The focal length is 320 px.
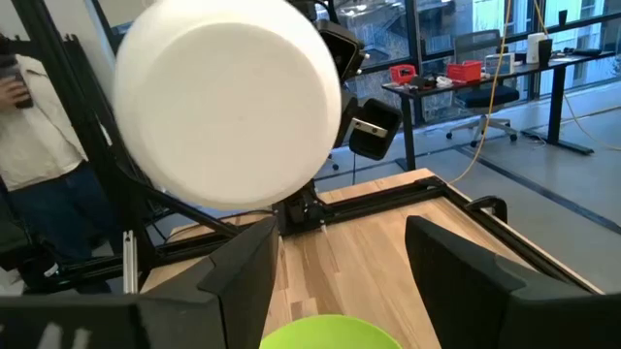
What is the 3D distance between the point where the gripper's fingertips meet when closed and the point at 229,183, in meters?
0.118

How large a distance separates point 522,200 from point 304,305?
2.408 m

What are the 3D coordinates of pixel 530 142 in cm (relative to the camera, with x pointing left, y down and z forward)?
(-227.3, -34.8, 331.5)

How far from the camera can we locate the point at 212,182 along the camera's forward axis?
0.201 metres

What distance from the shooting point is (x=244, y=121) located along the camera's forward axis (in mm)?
190

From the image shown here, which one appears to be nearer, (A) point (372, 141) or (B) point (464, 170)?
(A) point (372, 141)

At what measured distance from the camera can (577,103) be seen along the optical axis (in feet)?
12.752

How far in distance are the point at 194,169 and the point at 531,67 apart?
10.355 ft

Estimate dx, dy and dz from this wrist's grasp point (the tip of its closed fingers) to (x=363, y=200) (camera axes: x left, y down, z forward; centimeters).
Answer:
(-11.2, 4.7, 72.3)

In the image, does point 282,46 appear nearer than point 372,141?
Yes

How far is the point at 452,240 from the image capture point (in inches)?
3.28

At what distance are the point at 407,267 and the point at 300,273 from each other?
207 millimetres

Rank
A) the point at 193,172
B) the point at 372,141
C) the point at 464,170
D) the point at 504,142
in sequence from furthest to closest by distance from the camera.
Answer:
the point at 504,142, the point at 464,170, the point at 372,141, the point at 193,172

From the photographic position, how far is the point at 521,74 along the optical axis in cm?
247.7

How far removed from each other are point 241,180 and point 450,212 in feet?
2.075

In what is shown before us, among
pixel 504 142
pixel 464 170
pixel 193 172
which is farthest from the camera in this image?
pixel 504 142

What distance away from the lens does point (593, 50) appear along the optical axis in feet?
9.014

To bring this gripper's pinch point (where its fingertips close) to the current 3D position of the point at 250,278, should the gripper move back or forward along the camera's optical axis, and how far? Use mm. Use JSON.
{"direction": "back", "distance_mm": 35}

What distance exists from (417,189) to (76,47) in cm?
358.0

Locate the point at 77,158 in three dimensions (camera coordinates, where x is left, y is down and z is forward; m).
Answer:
(1.270, -0.090, 1.643)

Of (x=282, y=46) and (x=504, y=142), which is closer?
(x=282, y=46)

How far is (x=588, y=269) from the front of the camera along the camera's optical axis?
1650mm

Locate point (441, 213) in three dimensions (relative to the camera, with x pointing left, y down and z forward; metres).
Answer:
(-0.287, 0.088, 0.725)

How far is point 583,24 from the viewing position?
3.883m

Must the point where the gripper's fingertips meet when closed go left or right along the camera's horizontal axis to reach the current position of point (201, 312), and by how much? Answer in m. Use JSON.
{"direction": "left", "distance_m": 0.029}

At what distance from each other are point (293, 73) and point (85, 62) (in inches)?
148.71

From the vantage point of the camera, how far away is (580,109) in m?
3.712
